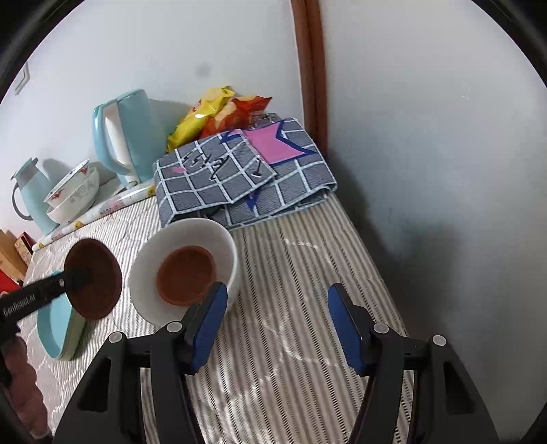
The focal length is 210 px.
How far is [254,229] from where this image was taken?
0.28 meters

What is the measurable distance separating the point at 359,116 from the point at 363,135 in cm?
4.0

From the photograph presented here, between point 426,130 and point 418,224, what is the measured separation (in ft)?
0.49

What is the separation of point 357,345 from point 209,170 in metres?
0.31

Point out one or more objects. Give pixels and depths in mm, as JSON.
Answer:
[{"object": "white bowl", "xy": [184, 239], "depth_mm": 224}, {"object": "brown dish", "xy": [186, 275], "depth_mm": 205}]

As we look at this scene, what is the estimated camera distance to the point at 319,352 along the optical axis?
17.3 cm

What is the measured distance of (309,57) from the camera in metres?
0.37

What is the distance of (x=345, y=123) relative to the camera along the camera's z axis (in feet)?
1.33

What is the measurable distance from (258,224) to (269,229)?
0.060ft

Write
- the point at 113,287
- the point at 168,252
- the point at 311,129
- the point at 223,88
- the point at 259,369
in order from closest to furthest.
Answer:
the point at 113,287
the point at 259,369
the point at 168,252
the point at 223,88
the point at 311,129

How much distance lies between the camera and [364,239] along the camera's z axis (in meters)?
0.49

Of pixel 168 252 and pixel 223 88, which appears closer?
pixel 168 252

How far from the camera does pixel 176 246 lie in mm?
222

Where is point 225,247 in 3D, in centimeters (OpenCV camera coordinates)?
(-5.3, 1.5, 20.6)

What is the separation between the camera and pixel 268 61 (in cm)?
38.8

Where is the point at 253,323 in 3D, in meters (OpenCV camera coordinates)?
(-0.025, 0.092, 0.199)

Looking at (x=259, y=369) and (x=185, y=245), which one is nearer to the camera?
(x=259, y=369)

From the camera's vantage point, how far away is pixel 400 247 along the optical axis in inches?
13.70
